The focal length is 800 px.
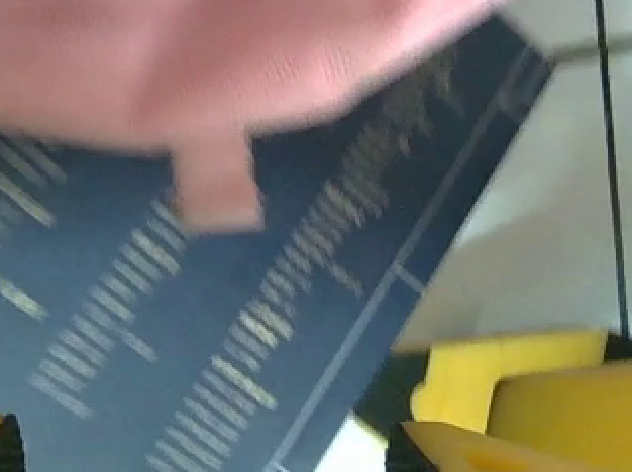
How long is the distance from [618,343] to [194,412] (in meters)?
0.107

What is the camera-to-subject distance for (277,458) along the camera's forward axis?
16.9 centimetres

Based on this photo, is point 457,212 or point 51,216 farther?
point 457,212

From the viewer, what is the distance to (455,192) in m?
0.190

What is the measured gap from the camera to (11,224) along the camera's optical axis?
5.49 inches

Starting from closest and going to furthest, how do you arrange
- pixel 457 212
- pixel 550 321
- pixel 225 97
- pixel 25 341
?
pixel 225 97, pixel 25 341, pixel 457 212, pixel 550 321

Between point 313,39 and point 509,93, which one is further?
point 509,93

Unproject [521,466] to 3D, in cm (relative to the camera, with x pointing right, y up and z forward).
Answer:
(2.0, -2.2, 8.4)

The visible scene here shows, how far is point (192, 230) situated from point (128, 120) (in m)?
0.053

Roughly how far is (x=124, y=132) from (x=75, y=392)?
63 mm

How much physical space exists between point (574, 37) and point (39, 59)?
0.591 ft

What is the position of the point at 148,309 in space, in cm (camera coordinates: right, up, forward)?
(-3.2, -1.4, 15.3)

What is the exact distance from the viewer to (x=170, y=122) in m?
0.106

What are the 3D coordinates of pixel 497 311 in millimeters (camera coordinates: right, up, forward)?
(48, -20, 227)

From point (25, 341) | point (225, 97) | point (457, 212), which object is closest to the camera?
point (225, 97)

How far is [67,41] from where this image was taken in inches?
3.84

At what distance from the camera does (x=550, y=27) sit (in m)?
0.229

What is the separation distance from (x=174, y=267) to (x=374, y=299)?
0.156ft

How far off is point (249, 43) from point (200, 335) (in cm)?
7.2

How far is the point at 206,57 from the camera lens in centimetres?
10.4

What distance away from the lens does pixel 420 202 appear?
7.27 inches

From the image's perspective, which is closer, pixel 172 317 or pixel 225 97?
pixel 225 97

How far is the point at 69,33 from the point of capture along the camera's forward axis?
9.7cm
